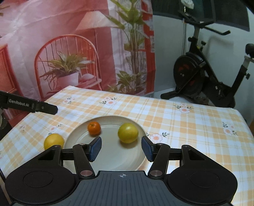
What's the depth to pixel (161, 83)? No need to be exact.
Approximately 1.47 metres.

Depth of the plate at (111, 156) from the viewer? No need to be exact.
Roughly 0.25 metres from the viewpoint.

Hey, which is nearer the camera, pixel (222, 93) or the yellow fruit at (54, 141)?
The yellow fruit at (54, 141) sits closer.

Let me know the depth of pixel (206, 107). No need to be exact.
Roughly 0.36 metres.

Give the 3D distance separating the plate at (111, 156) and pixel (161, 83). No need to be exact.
~1.43 metres

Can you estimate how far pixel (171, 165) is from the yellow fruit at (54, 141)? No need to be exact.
Somewhere around 0.26 metres.

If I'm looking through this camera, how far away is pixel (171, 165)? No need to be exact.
I'd say 0.21 metres.

